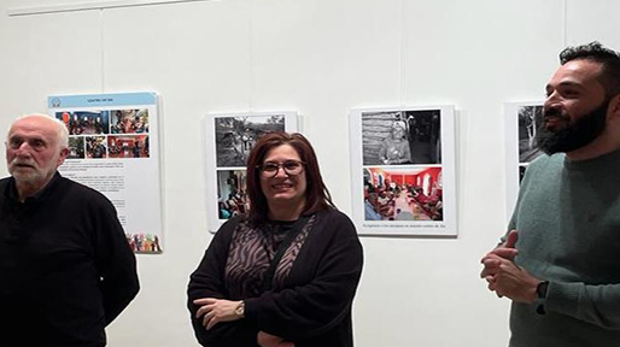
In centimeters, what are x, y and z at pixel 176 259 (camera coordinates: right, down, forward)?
(-58, 38, 456)

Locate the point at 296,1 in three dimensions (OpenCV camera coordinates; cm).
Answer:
(-6, -70, 432)

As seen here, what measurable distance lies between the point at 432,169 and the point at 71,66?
5.78 feet

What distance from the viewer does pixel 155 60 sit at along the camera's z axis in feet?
15.1

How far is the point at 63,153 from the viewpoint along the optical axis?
355cm

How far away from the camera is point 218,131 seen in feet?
14.6

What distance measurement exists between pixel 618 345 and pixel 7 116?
3315mm

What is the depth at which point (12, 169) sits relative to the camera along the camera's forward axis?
134 inches

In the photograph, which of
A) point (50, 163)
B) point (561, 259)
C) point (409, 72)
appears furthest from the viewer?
point (409, 72)

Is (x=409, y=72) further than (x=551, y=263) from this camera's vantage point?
Yes

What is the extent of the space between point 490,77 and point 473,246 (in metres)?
0.65

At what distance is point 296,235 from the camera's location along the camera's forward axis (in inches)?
125

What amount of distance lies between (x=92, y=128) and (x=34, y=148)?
1.33m

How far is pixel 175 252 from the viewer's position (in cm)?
456

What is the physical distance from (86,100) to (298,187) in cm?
185

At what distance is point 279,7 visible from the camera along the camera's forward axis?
4349 millimetres

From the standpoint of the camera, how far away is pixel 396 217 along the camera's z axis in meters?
4.15

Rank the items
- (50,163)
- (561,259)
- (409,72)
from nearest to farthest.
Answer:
1. (561,259)
2. (50,163)
3. (409,72)

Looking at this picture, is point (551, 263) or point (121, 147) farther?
point (121, 147)

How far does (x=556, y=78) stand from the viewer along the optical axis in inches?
99.9

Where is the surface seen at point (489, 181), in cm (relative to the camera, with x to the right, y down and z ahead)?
(69, 3, 402)

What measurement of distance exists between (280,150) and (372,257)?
1.16m
